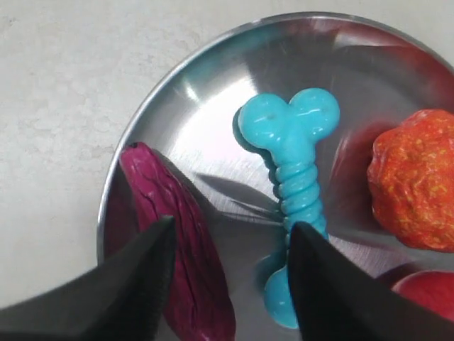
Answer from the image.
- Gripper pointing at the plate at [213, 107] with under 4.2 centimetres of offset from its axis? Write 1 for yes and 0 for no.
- 1
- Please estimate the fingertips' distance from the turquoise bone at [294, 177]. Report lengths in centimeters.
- 9.0 centimetres
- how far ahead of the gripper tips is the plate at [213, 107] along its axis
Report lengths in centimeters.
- 10.8 centimetres
